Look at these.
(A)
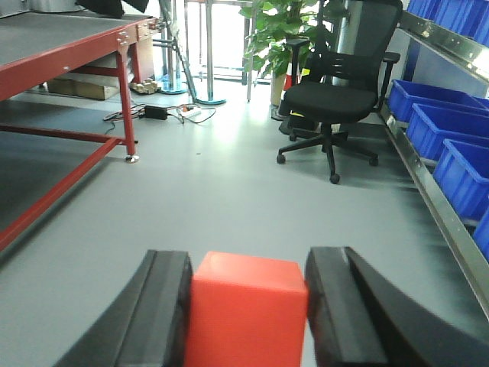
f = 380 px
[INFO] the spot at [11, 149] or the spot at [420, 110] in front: spot at [420, 110]
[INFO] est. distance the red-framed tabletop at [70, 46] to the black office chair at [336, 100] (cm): 133
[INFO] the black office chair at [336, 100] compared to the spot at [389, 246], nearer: spot at [389, 246]
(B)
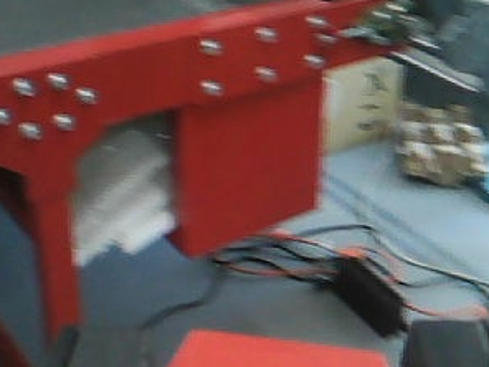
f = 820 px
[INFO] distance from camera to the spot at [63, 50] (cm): 86
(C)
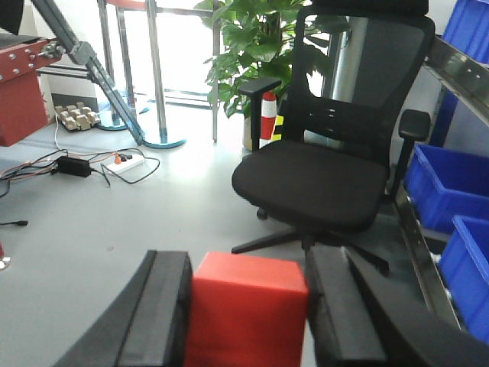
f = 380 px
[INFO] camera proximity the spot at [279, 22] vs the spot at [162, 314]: spot at [162, 314]
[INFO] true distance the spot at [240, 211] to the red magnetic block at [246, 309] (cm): 175
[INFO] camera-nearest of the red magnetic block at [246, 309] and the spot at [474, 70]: red magnetic block at [246, 309]
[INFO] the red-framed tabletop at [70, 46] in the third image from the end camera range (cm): 153
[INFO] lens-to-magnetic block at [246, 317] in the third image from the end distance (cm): 9
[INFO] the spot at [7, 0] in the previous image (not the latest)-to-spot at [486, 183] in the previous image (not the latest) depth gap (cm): 104
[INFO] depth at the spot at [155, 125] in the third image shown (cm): 265
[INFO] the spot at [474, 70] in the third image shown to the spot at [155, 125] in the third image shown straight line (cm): 206
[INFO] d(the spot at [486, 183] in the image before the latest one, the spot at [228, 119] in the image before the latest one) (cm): 117
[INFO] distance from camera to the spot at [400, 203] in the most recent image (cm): 142
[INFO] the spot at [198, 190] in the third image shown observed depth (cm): 199
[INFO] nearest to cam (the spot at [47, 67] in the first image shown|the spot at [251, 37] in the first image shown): spot at [47, 67] in the first image shown
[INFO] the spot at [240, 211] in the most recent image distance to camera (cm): 184
